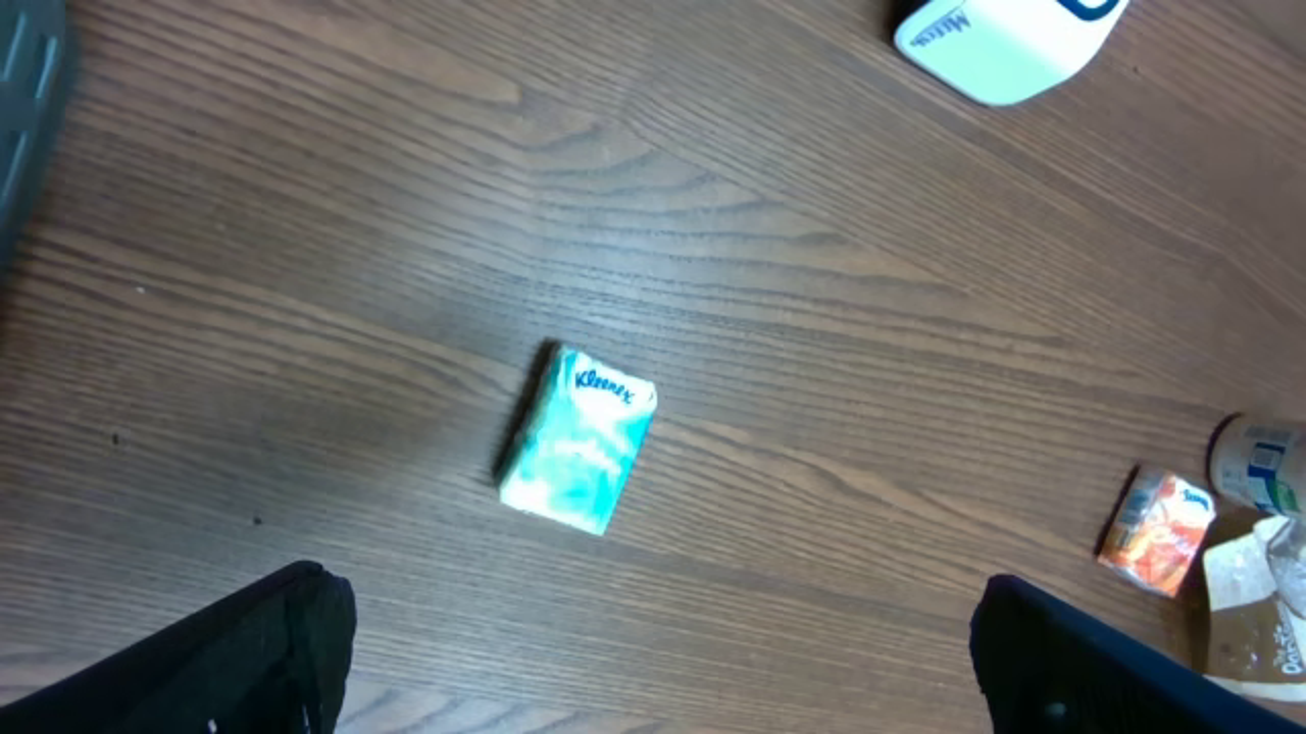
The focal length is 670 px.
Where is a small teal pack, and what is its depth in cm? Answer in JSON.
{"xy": [582, 431], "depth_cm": 29.6}
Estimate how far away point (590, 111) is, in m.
0.312
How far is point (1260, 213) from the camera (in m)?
0.479
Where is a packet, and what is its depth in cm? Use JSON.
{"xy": [1168, 506], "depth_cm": 43.9}
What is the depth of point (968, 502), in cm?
41.4
